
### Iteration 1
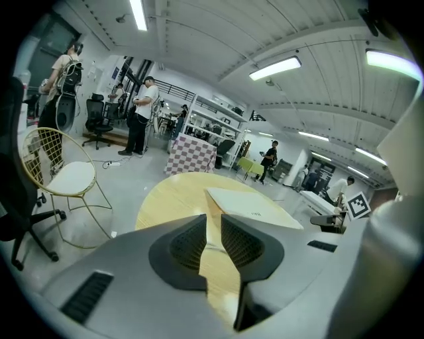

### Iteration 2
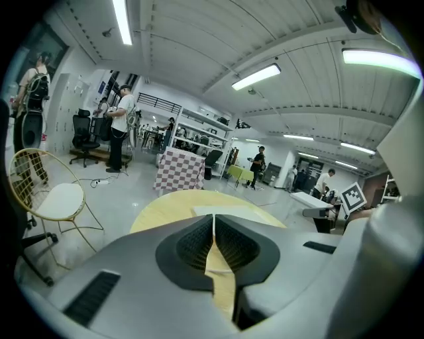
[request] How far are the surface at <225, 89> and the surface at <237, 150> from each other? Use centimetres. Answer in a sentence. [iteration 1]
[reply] In the real scene, the surface at <225, 89> and the surface at <237, 150> are separated by 231 cm, point to point.
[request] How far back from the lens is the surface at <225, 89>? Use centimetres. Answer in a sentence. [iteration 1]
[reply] The camera is separated from the surface at <225, 89> by 311 cm.
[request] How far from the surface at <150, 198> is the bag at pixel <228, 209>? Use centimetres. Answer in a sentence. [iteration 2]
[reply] The distance separating the bag at pixel <228, 209> and the surface at <150, 198> is roughly 146 cm.
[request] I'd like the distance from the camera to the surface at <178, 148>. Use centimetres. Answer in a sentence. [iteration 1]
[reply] The depth at the surface at <178, 148> is 137 cm.
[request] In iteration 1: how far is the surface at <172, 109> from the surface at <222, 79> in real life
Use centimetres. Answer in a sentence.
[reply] The actual distance between the surface at <222, 79> and the surface at <172, 109> is close to 667 cm.
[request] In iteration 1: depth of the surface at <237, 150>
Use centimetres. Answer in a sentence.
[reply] The depth of the surface at <237, 150> is 369 cm.
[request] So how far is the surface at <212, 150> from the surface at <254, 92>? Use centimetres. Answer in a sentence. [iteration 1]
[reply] The actual distance between the surface at <212, 150> and the surface at <254, 92> is close to 302 cm.
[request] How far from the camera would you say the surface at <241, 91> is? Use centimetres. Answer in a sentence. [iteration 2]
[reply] From where the picture was taken, the surface at <241, 91> is about 253 cm away.
